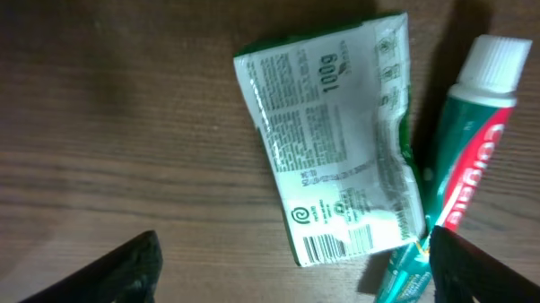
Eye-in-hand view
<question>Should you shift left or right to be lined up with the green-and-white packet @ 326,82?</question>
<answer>Right.</answer>
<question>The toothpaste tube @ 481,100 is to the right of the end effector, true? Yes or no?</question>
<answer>Yes.</answer>
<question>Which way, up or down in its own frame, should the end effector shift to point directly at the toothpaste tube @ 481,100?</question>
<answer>Up.</answer>
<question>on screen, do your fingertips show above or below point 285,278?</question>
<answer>Above.</answer>
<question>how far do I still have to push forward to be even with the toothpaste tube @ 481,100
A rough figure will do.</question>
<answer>0.03 m.</answer>
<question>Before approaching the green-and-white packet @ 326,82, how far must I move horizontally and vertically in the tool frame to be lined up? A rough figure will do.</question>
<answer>Right 0.01 m / up 0.05 m.</answer>
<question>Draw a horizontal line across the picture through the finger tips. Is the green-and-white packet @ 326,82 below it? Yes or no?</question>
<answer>No.</answer>
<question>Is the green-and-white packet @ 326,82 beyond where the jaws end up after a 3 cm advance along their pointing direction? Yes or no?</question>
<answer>No.</answer>
